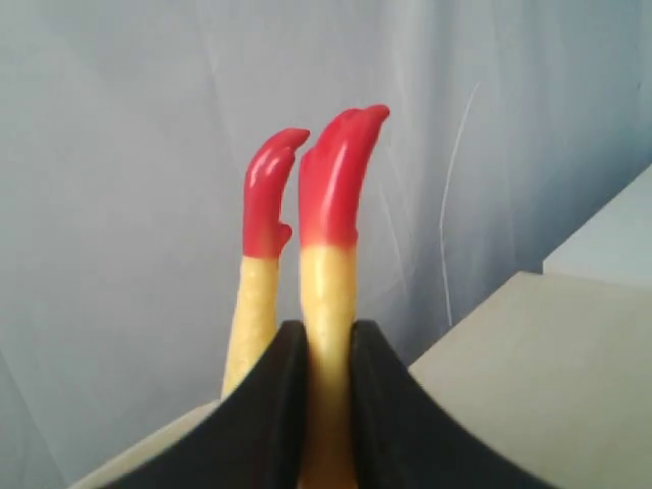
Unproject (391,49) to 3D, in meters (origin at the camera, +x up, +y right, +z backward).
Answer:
(0.214, 0.083, -0.623)

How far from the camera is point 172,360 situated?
0.482 meters

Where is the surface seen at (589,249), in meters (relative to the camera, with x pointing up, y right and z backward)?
(-0.040, 0.393, -0.752)

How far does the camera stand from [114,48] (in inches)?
15.85

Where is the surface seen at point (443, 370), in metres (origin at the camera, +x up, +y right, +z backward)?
(-0.168, 0.135, -0.570)

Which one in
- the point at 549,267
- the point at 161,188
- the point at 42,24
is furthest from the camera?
the point at 549,267

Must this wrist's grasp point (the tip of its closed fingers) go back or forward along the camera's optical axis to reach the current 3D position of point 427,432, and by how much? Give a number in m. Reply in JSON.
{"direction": "back", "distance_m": 0.047}

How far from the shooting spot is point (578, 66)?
3.279ft

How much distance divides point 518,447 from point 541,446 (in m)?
0.020

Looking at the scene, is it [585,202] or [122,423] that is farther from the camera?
[585,202]

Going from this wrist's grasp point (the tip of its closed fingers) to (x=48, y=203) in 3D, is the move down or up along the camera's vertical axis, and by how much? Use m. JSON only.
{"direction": "up", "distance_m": 0.046}

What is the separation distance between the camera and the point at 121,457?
11.71 inches

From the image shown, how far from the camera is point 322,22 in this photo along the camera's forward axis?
53.9 centimetres

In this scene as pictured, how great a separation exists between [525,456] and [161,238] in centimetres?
37.0

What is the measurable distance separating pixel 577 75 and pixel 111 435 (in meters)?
1.003

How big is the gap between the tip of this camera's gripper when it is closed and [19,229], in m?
0.351

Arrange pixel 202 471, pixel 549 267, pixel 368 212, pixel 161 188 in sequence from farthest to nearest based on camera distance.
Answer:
pixel 549 267 → pixel 368 212 → pixel 161 188 → pixel 202 471

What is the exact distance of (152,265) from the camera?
0.453 m

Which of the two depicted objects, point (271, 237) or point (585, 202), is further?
point (585, 202)

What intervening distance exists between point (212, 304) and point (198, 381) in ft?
0.259

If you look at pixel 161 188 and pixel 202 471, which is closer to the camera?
pixel 202 471

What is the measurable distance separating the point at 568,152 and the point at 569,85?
0.134 meters

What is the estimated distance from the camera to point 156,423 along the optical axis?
0.480 m

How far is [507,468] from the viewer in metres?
0.064

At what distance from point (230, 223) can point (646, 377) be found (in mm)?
441

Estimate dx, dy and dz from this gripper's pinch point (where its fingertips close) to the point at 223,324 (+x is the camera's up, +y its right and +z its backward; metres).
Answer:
(-0.073, -0.105, -0.394)

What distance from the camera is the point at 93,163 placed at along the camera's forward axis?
0.407 m
